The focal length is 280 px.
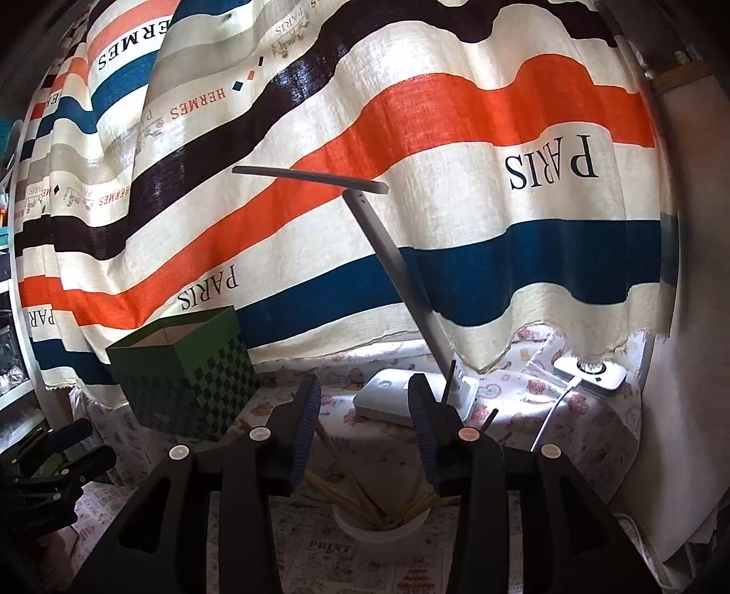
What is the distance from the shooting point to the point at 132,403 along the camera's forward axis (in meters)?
0.283

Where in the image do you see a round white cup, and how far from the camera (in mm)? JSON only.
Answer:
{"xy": [381, 526], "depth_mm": 202}

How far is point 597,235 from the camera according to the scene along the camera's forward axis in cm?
14.8

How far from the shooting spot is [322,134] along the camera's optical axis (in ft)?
0.876

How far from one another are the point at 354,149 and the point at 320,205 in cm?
7.9

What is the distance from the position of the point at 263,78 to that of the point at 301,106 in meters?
0.093

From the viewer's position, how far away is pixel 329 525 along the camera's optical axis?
0.287 m

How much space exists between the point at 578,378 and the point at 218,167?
52.9cm

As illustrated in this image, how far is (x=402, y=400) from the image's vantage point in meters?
0.285

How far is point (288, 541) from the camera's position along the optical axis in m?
0.259

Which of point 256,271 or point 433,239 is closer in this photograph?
point 433,239

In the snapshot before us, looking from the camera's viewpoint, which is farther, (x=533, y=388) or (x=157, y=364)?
(x=533, y=388)

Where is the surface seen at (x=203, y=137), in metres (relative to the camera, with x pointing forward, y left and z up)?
(0.278, 0.217, 0.229)

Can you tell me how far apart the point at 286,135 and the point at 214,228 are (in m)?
0.169

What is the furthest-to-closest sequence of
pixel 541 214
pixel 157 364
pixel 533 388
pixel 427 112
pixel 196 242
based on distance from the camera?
pixel 196 242, pixel 533 388, pixel 157 364, pixel 541 214, pixel 427 112

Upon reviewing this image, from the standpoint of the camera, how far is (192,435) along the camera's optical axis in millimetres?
278

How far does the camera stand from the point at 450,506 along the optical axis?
28.7 cm

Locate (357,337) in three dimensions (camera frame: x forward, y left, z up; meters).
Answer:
(0.362, 0.010, -0.037)
